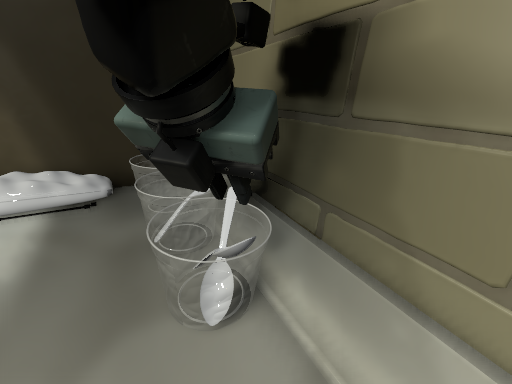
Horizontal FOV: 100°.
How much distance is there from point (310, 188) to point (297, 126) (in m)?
0.060

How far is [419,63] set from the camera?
116mm

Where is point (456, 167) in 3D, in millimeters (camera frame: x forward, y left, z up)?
(108, -102, 12)

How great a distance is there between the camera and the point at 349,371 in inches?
6.74

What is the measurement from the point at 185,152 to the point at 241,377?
18.9 cm

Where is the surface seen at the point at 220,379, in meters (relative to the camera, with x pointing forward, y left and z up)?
(0.177, 0.029, -0.156)

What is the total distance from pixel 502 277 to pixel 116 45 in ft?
0.665

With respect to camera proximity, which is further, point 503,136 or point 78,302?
point 78,302

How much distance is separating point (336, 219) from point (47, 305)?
0.305 m

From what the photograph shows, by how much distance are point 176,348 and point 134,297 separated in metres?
0.083

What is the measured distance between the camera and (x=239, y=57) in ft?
0.898

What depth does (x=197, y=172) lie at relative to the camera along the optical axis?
0.142m

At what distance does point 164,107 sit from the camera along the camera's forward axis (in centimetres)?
10.9

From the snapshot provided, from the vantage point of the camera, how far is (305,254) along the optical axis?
0.650 feet

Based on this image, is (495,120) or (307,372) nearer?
(495,120)

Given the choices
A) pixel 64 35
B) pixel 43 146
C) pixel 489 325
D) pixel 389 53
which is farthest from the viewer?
pixel 43 146

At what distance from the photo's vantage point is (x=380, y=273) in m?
0.150

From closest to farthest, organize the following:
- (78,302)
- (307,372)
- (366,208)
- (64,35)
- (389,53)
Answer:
(389,53), (366,208), (307,372), (78,302), (64,35)

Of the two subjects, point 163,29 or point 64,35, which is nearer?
point 163,29

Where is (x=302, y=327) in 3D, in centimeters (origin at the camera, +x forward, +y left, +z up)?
(21.6, -4.7, -13.7)

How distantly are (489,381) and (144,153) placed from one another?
251 mm

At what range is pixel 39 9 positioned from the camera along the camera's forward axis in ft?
1.184

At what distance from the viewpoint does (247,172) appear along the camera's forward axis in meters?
0.160
